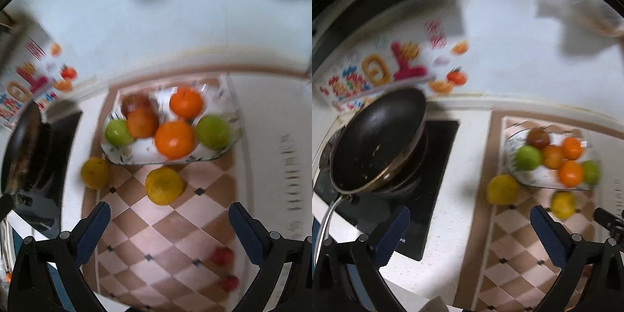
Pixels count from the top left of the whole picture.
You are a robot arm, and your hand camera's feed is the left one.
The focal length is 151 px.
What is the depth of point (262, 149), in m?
0.226
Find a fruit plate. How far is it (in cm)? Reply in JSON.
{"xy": [131, 151], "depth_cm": 28.3}
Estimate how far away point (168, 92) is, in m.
0.286
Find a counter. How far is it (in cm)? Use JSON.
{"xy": [267, 117], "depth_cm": 23.9}
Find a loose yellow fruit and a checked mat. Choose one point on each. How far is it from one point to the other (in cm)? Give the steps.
Loose yellow fruit: at (164, 185), depth ≈ 20.4 cm
Checked mat: at (170, 239), depth ≈ 22.3 cm
Gap in the image plane ≈ 9.5 cm
Depth gap = 22.3 − 20.4 = 1.9 cm
Total distance = √(gap in the image plane² + depth gap²) = √(9.5² + 1.9²) = 9.7 cm
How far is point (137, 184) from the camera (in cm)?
26.9
